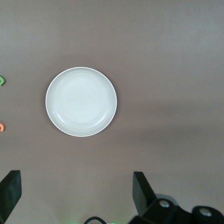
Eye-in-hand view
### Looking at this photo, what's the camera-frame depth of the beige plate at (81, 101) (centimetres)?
54.9 centimetres

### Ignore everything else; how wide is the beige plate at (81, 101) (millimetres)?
200 millimetres

